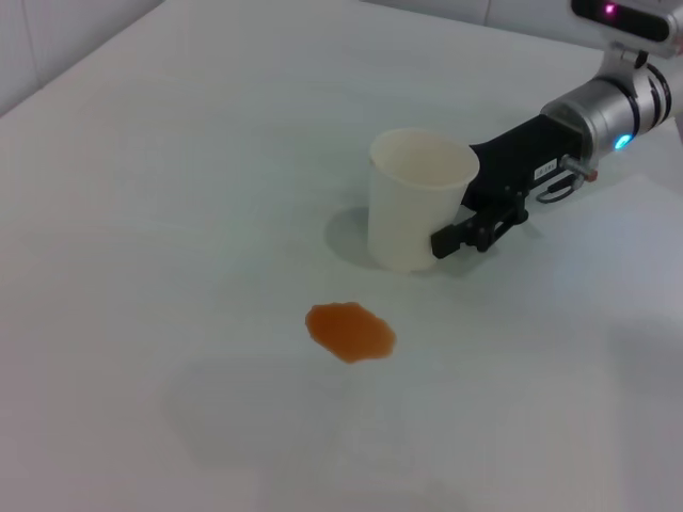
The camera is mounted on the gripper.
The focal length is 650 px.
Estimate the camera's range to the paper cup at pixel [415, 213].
413 mm

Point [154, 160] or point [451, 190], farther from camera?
Point [154, 160]

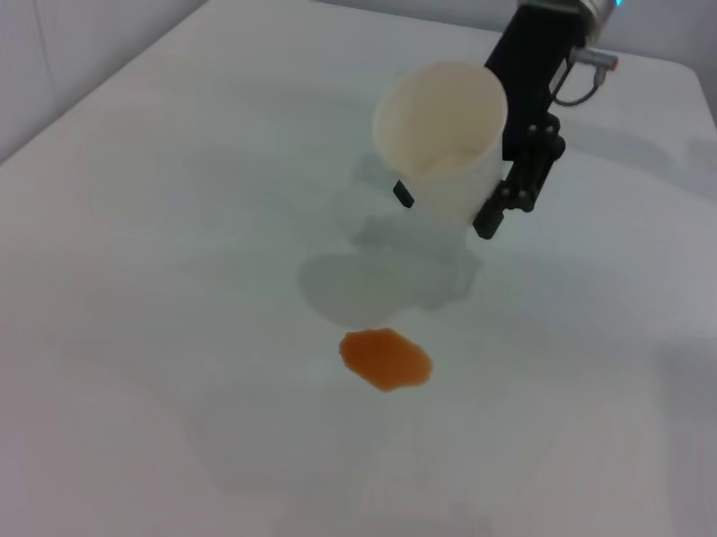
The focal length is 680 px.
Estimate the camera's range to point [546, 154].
405 mm

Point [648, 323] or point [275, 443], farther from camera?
Point [648, 323]

